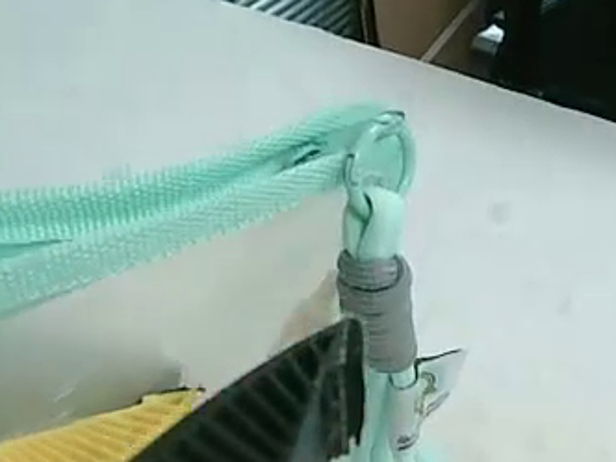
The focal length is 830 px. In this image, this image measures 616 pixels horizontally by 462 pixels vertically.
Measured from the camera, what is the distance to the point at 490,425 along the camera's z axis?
366 millimetres

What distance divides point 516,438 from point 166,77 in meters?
0.348

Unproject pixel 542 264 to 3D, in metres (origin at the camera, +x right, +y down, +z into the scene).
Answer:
(0.126, 0.018, 0.440)

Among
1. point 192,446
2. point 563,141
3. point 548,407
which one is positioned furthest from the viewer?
point 563,141

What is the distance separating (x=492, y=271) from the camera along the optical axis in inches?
17.22

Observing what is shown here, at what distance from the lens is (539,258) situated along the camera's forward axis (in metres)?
0.443

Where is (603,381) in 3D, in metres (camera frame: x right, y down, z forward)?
(0.138, 0.071, 0.380)

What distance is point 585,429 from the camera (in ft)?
1.185

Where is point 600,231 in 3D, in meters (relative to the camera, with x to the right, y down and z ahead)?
(0.165, 0.000, 0.457)

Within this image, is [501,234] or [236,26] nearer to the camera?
[501,234]

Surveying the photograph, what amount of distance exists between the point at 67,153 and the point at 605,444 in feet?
1.140

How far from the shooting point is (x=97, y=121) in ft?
1.786

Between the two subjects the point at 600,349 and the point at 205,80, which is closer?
the point at 600,349

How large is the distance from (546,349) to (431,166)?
0.151 meters

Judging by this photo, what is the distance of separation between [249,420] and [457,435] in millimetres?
270

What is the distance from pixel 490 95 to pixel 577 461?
10.98 inches

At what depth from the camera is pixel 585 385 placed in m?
0.380

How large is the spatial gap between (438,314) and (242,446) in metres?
0.319

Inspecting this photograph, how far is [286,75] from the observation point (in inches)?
22.79

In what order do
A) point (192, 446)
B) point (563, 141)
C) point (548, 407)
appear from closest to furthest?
point (192, 446)
point (548, 407)
point (563, 141)

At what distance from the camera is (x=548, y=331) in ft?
1.327

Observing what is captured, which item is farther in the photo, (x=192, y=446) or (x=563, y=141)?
(x=563, y=141)

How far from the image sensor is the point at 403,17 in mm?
1274
